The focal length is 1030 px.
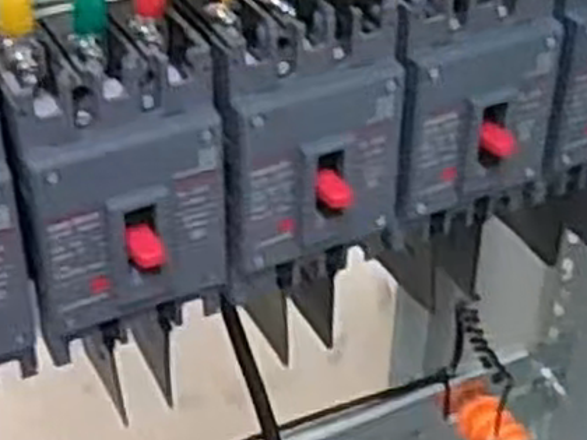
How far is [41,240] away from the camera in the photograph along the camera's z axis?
378 millimetres

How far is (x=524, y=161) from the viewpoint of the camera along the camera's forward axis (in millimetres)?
484

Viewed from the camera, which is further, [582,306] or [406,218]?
[582,306]

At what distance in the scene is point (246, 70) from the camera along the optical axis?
39.4 centimetres

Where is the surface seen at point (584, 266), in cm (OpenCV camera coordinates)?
(19.3, 2.9, 70.6)

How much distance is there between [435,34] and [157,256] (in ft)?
0.486

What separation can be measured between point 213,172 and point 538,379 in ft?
1.319

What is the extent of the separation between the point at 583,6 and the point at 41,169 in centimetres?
24.7

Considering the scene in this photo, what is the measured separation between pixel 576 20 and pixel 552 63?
21mm

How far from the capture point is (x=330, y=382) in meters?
1.235

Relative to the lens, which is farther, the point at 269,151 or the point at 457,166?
the point at 457,166

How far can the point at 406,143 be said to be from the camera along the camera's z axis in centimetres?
44.0

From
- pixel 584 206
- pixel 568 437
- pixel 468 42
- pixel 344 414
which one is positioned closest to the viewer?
pixel 468 42

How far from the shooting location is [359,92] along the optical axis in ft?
1.351

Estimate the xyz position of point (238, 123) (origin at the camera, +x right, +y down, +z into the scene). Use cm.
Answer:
(-2.1, -3.7, 39.2)

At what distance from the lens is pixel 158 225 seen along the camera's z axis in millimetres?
392

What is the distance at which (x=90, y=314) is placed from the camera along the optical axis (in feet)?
1.345

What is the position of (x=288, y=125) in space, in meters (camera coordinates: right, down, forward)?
(-0.002, -0.037, 0.401)

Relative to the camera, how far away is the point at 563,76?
0.461 meters

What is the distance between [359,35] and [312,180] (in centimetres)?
6.1

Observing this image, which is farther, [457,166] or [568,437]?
[568,437]

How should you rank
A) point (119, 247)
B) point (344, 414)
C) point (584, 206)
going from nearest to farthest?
point (119, 247) → point (584, 206) → point (344, 414)

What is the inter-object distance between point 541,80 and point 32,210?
0.747 ft
